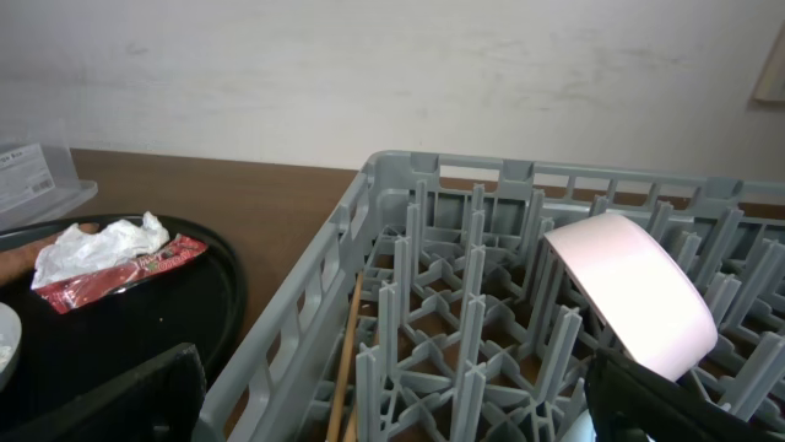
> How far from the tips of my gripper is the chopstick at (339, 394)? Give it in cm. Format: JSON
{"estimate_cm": 18.7}
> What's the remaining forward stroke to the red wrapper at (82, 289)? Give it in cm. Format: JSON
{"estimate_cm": 22.3}
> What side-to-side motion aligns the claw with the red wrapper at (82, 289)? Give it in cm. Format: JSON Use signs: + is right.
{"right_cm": -27.7}
